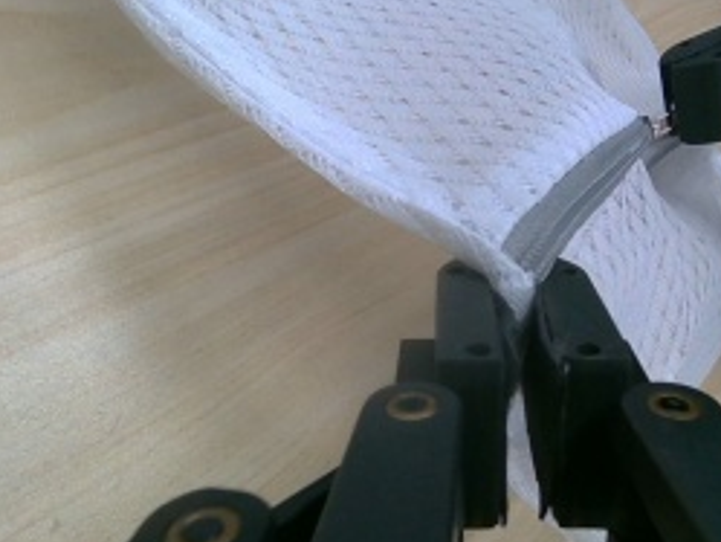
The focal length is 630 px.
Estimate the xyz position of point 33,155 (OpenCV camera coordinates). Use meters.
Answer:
(-0.067, -0.024, 0.140)

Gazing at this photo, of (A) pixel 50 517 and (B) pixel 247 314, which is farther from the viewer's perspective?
(B) pixel 247 314

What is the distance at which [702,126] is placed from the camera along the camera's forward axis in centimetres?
15.6

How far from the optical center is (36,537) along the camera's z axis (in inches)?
4.53

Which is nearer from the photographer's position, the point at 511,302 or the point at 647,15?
the point at 511,302

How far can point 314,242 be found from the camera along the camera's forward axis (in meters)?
0.165

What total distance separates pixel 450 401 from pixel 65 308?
9.0 cm

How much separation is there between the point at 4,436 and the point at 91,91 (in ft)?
0.252

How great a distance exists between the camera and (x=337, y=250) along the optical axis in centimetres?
16.8

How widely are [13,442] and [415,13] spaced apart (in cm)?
15.7

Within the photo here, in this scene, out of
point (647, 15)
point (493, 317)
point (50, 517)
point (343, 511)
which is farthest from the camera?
point (647, 15)

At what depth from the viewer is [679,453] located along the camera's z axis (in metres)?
0.059

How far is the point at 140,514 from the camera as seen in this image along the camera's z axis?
12.4 centimetres

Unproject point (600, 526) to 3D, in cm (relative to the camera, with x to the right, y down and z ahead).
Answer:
(3.1, 3.3, 7.7)

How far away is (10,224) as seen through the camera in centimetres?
13.2

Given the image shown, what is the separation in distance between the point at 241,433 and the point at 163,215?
5.2 centimetres

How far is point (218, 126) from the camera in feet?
0.540

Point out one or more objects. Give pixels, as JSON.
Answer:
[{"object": "zipper", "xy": [571, 204]}, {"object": "mesh", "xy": [441, 79]}]
